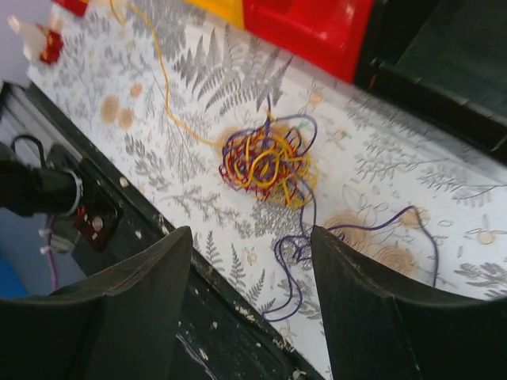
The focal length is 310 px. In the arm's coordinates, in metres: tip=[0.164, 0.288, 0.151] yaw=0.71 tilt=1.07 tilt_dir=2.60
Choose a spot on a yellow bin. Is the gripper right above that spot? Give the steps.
Yellow bin: pixel (233, 17)
Going straight down, the gripper lands at: (331, 231)
Error right in the picture ≈ -0.077 m
Error up in the picture ≈ 0.199 m
Picture right, in the arm's axes = (cos(yaw), sin(yaw)) = (cos(0.71), sin(0.71)) = (0.758, 0.652)
Picture up, in the arm's axes = (-sin(yaw), cos(yaw)) = (-0.652, 0.758)
Move = error right × picture right + error up × picture up = -0.077 × (0.758, 0.652) + 0.199 × (-0.652, 0.758) = (-0.188, 0.101) m
Target = tip + move = (0.164, 0.288) + (-0.188, 0.101) = (-0.024, 0.389) m
Length of the move = √((-0.188)² + 0.101²) = 0.213 m
Lined up (within 0.02 m)? 0.213 ≥ 0.02, so no
